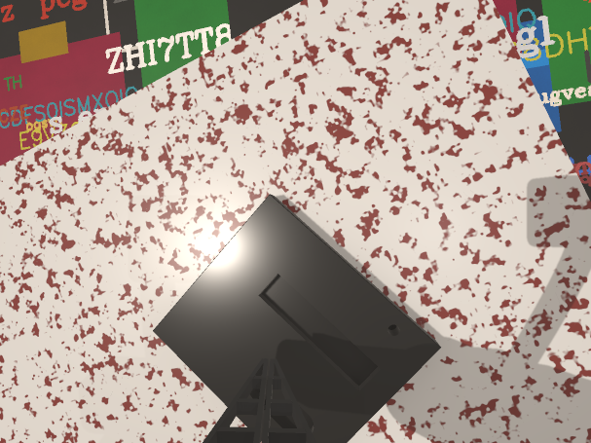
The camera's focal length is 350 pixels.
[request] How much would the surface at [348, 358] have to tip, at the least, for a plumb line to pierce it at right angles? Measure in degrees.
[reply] Approx. 0°
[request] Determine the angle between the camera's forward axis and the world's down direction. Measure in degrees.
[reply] Approx. 9°
